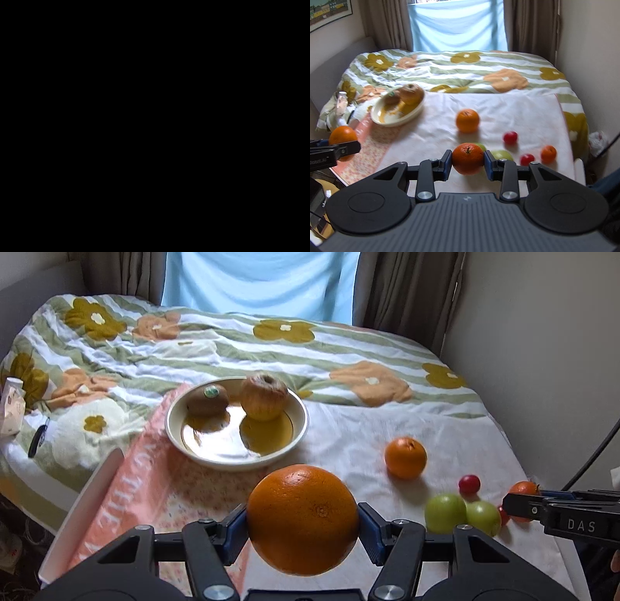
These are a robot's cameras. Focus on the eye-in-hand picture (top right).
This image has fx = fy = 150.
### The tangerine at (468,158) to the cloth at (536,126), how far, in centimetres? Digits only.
28.7

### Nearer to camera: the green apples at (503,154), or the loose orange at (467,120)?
green apples

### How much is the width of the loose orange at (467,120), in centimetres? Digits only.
5.7

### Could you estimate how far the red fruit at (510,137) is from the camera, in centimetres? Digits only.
31.2

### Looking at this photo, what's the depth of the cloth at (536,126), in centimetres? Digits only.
35.0

